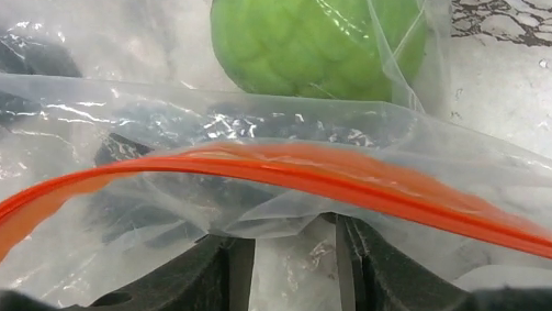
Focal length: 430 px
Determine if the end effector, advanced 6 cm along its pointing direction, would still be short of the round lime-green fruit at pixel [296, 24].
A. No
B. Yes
A. No
